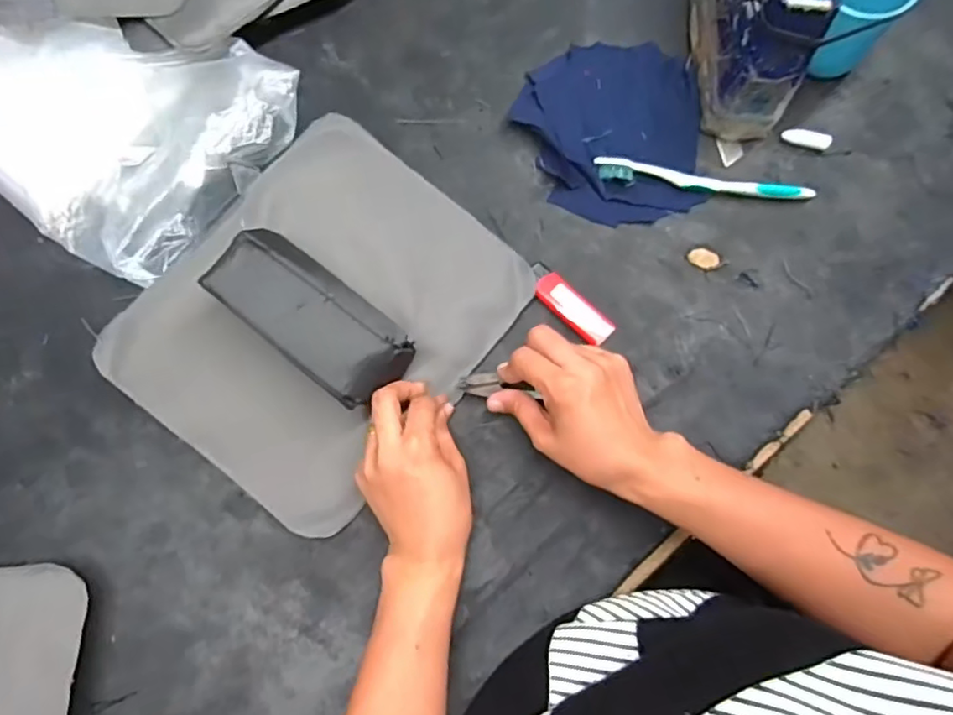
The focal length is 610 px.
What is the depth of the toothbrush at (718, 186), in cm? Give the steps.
Edge pixels: (596, 166), (816, 195)
Real span across the line of sight ≈ 18.3 cm
Span in pixels = √((816 − 596)² + (195 − 166)²) = 222 px
Distance from the camera = focal length × real span / span in pixels = 610 × 18.3 / 222 = 50.3 cm
